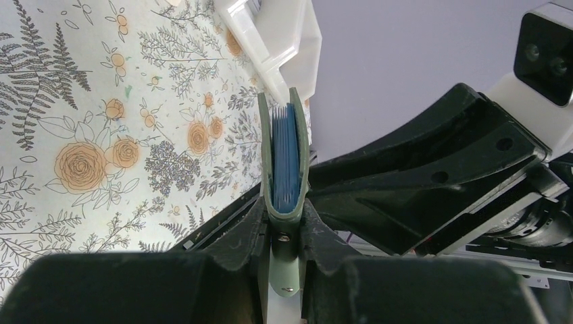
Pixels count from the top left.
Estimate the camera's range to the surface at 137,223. I'd say 0.276 m.
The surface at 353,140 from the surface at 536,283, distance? They're about 0.673 m apart.
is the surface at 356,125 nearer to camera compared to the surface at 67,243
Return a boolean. False
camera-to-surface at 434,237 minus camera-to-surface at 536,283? -0.643 m.
